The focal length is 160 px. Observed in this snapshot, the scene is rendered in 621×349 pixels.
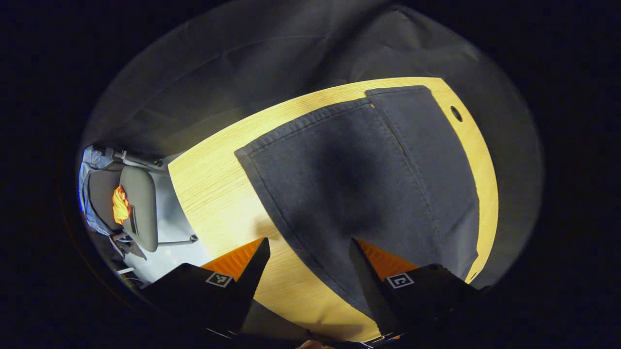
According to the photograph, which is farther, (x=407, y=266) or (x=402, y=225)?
(x=402, y=225)

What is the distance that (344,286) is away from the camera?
0.176 meters

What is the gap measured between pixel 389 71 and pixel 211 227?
0.839 metres

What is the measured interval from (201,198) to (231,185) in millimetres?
51

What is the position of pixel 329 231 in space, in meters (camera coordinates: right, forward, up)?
(0.023, 0.183, -0.075)

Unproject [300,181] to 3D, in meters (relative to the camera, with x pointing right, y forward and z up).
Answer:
(-0.012, 0.184, -0.004)

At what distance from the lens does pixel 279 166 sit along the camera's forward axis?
0.182 metres

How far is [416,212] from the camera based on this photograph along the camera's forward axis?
20.0 cm

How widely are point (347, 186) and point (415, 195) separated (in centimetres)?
12.0

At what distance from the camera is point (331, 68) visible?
537 mm

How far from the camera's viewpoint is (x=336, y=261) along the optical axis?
0.179m

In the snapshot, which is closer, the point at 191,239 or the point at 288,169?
the point at 288,169

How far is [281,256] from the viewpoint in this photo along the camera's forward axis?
6.92 inches

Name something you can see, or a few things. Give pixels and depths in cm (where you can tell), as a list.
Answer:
- counter (218, 194): 17.3 cm
- grey chair (140, 206)
- jeans (359, 184): 19.2 cm

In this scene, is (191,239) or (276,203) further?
(191,239)

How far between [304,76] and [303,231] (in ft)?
2.287

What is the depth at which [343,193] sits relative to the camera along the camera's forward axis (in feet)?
0.621

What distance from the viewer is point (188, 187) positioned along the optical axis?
167 mm
